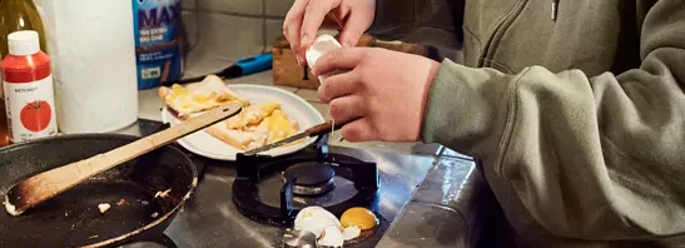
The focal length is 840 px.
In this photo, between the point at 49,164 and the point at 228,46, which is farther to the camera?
the point at 228,46

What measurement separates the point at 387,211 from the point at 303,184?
10cm

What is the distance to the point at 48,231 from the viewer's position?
857 millimetres

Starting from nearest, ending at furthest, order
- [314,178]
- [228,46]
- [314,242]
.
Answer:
1. [314,242]
2. [314,178]
3. [228,46]

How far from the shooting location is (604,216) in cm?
68

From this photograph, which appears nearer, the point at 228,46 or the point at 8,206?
the point at 8,206

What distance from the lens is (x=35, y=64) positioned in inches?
39.9

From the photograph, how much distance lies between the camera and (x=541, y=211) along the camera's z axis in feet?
2.32

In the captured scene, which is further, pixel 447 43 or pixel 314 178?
pixel 447 43

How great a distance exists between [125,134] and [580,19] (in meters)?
0.57

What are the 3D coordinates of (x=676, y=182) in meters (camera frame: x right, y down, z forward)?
(0.26, 0.05, 0.66)

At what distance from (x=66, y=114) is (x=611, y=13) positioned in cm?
71

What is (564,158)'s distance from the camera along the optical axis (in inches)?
26.4

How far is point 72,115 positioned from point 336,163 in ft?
1.23

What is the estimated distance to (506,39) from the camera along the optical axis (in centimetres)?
88

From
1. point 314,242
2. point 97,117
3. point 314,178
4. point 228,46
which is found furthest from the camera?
point 228,46

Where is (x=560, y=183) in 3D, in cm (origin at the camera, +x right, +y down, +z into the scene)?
(18, 5, 69)

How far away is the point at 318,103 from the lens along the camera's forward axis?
1276mm

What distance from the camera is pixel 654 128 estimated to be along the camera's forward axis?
0.65 m

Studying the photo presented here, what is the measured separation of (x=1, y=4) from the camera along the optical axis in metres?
1.09

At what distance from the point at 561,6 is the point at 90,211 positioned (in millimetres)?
535

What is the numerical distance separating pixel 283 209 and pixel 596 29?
1.19 ft

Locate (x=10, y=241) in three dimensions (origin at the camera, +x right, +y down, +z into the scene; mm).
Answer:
(-333, 118, 836)
